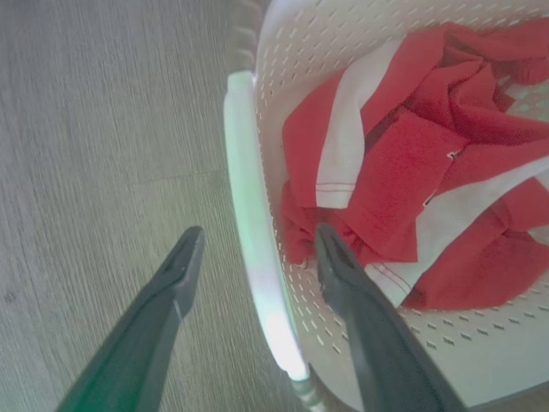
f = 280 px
**Question:** Range to pixel (x=54, y=89)? Reply in plain English.
**Answer:** Roughly 8.4 inches.

**Question:** what is distance of pixel (x=87, y=187) to the camera
Reply in plain English.
**Answer:** Roughly 9.0 inches.

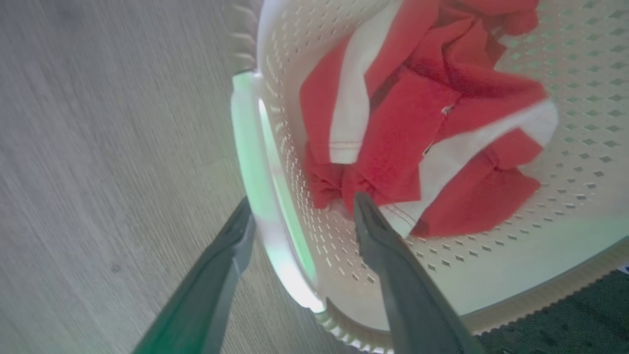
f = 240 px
**Question:** Range to pixel (x=170, y=74)? Reply in plain English.
**Answer:** Roughly 8.6 inches.

**Question:** what is distance of pixel (x=100, y=176) to the camera
Reply in plain English.
**Answer:** Roughly 9.1 inches.

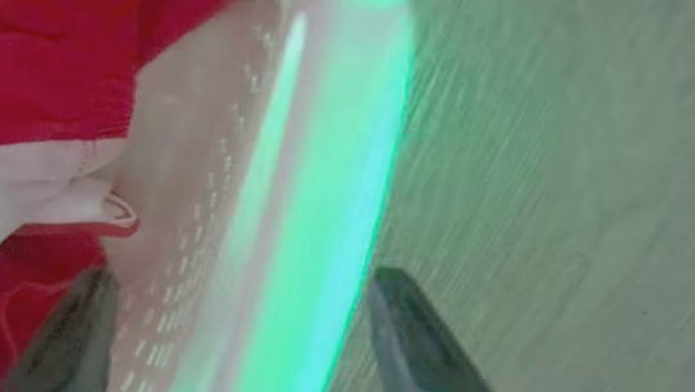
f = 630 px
**Question:** Range to pixel (x=122, y=98)? Reply in plain English.
**Answer:** Roughly 6.2 inches.

**Question:** what is distance of pixel (x=49, y=89) to the camera
Reply in plain English.
**Answer:** Roughly 5.8 inches.

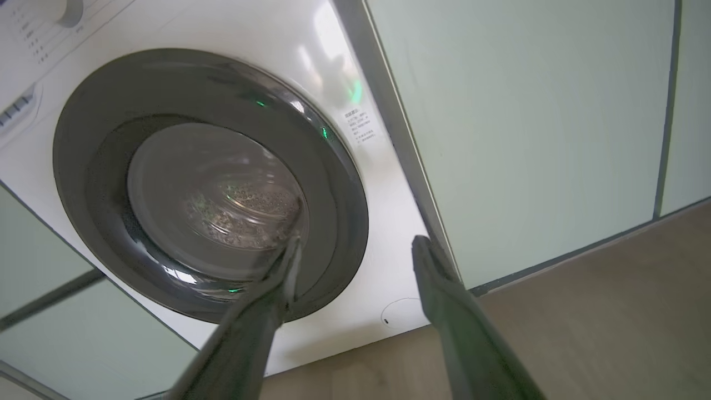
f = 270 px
**Question:** Range to pixel (x=301, y=41)? Reply in plain English.
**Answer:** Roughly 13.7 inches.

**Question:** what is distance of pixel (x=47, y=266) to the camera
Reply in plain English.
**Answer:** Roughly 20.3 inches.

